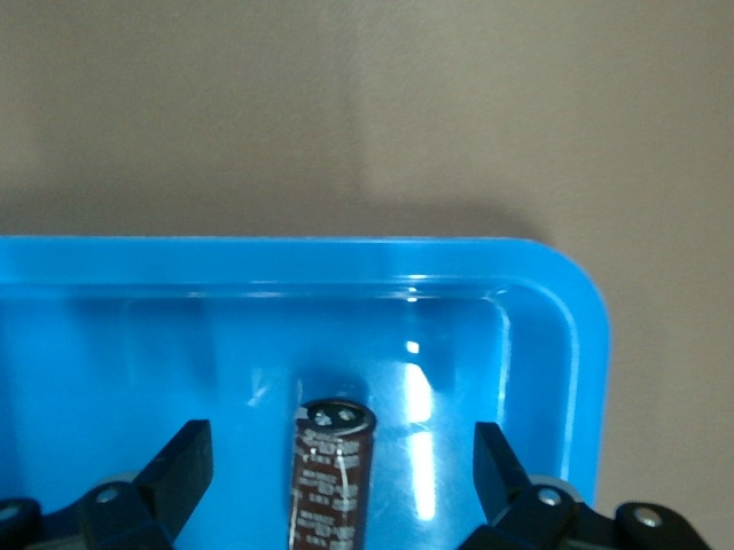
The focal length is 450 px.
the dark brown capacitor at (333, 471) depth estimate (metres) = 0.150
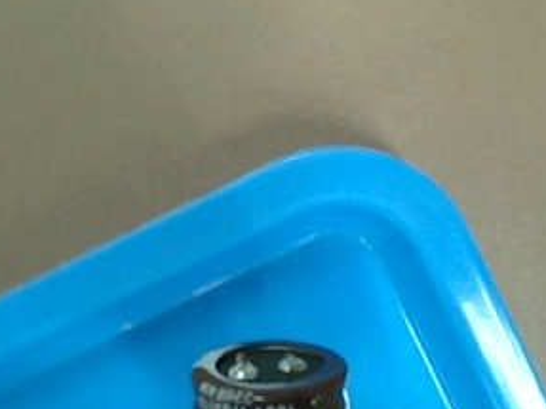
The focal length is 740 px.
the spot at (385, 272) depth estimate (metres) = 0.214
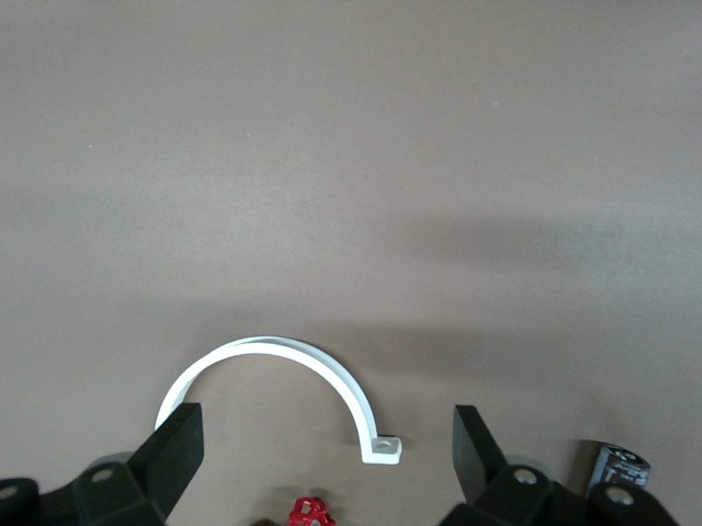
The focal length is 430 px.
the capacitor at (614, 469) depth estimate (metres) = 0.286
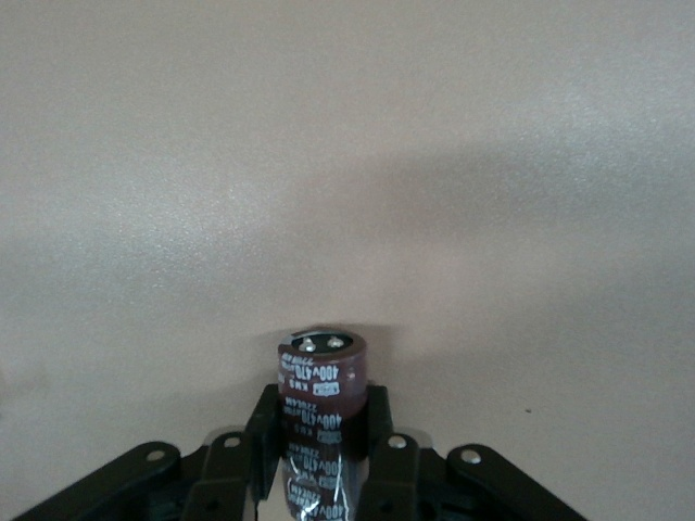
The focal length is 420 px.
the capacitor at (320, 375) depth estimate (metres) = 0.128
